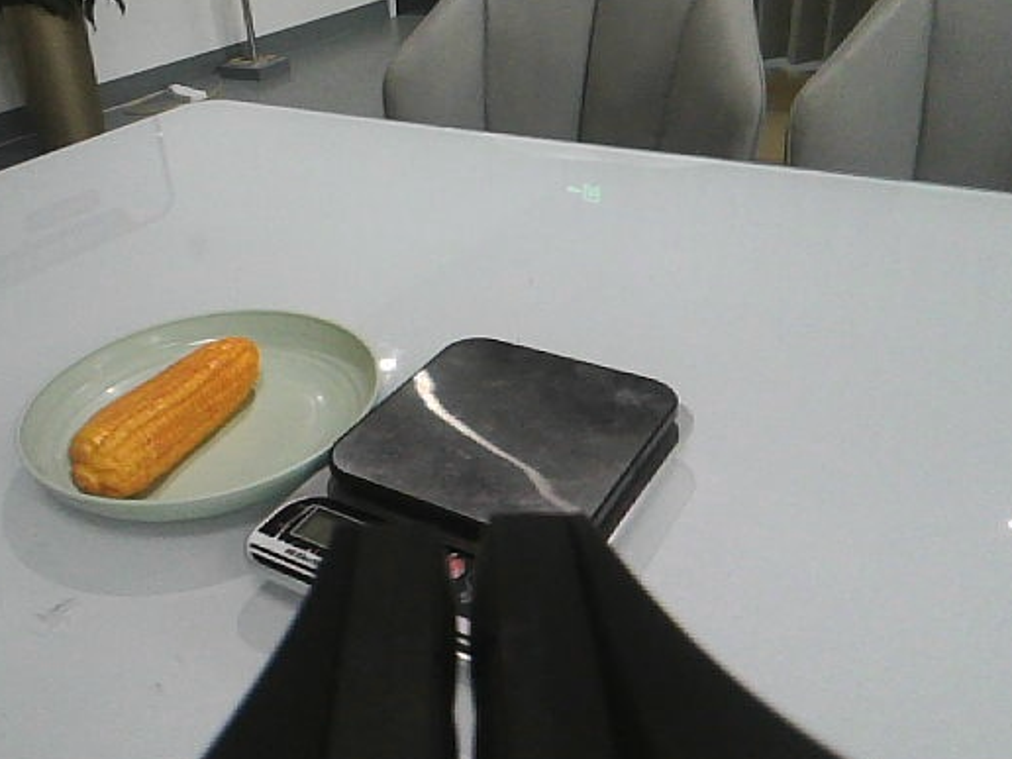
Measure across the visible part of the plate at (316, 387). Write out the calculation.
Physical span ≈ 19.2 cm
Edge pixels: (20, 453), (377, 381)
Apparent span = √((377 − 20)² + (453 − 381)²) = 364 px
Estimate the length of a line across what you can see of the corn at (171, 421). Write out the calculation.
Physical span ≈ 4.4 cm
Edge pixels: (141, 385), (194, 449)
Apparent span = √((194 − 141)² + (449 − 385)²) = 83 px
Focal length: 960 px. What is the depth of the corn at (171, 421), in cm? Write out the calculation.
Distance = focal length × physical span ÷ apparent span = 960 × 4.4 ÷ 83 = 50.9 cm
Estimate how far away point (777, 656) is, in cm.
39.0
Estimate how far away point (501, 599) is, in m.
0.099
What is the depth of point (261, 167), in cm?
97.8
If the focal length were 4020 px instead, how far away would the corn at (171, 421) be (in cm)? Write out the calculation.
Distance = focal length × physical span ÷ apparent span = 4020 × 4.4 ÷ 83 = 213.1 cm
